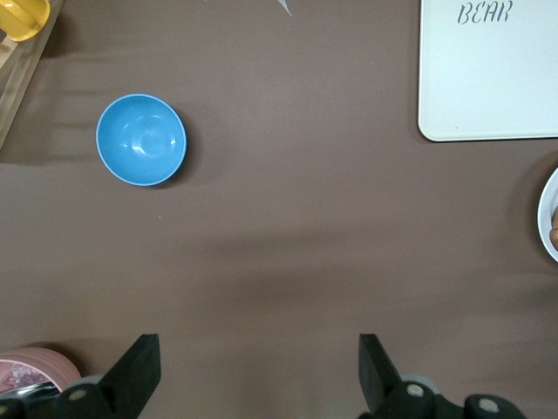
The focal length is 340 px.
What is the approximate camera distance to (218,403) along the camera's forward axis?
0.63m

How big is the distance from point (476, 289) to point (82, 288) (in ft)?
2.28

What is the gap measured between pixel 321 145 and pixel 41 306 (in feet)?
1.87

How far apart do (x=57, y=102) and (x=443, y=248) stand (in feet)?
2.26

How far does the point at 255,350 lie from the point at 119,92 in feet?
1.63

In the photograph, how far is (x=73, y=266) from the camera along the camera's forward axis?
0.59 metres

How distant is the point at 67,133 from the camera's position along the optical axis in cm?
55.2

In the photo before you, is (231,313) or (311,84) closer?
(311,84)

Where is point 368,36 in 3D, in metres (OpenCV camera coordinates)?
(0.136, -0.278, 0.527)

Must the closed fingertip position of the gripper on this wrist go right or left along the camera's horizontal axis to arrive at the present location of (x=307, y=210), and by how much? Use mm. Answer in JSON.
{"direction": "right", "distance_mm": 53}

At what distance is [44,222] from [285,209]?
414mm

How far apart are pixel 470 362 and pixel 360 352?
23.54 inches

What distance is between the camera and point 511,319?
598mm

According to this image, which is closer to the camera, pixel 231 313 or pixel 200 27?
pixel 200 27

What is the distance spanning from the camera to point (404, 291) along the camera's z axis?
1.935ft

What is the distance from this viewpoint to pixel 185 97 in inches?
21.34

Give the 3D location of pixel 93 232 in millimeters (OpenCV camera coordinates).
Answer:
(-323, 33, 577)

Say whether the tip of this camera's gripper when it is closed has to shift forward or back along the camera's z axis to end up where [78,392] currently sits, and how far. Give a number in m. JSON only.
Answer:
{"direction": "back", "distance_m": 0.061}

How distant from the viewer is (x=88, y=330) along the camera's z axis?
0.60m

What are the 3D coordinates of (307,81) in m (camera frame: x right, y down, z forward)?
(0.041, -0.210, 0.538)

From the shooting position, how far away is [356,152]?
1.819 ft

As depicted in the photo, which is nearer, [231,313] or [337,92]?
[337,92]

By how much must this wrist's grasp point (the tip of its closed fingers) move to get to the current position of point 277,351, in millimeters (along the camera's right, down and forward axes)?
(3, 187, 444)

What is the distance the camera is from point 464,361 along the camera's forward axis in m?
0.61

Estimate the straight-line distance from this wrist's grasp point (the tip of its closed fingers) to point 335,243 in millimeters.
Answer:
426
